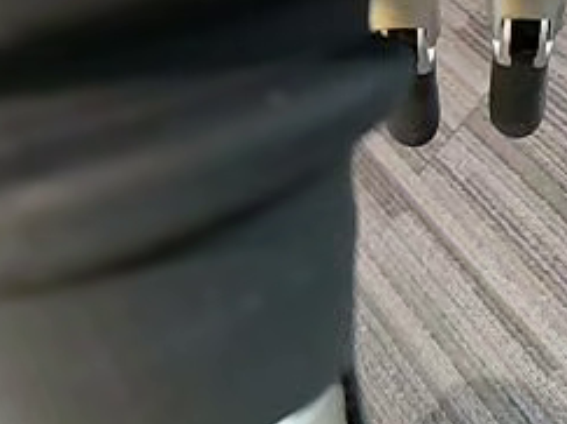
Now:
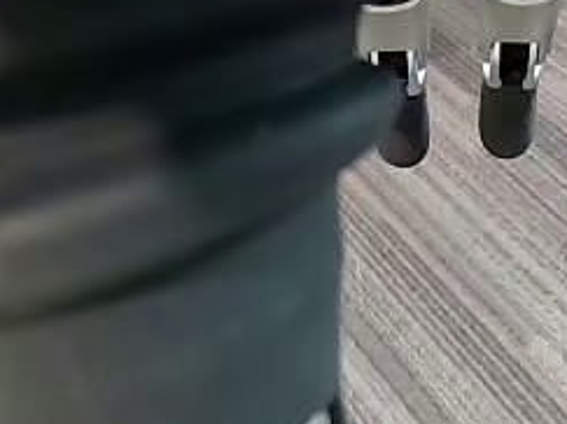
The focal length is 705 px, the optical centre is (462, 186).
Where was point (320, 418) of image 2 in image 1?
on the gripper
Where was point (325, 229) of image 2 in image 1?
on the gripper
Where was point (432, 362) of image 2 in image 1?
out of view
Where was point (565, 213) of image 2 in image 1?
out of view
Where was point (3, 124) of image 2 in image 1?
on the gripper
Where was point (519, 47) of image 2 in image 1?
on the gripper
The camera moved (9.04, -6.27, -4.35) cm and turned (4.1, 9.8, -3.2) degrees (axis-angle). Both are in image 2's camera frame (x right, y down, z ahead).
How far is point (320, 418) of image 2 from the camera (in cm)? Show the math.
Same point in image 1: it moves with the camera, so can't triangulate
Depth ≈ 6.6 cm
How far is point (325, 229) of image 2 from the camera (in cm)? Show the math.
Same point in image 1: it moves with the camera, so can't triangulate
Depth ≈ 6.3 cm
